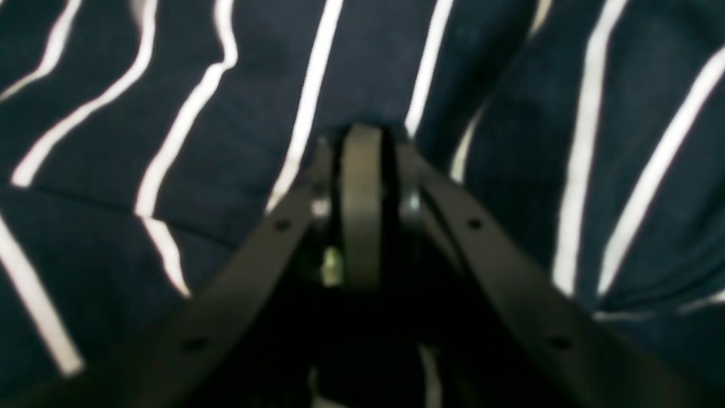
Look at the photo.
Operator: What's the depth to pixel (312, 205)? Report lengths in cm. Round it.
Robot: around 9 cm
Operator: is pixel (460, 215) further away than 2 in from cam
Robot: yes
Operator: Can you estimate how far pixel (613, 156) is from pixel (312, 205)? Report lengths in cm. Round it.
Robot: around 7 cm
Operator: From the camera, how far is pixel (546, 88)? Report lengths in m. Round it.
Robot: around 0.11 m
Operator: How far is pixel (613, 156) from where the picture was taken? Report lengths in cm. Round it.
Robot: around 10 cm
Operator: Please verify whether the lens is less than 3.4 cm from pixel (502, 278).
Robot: no
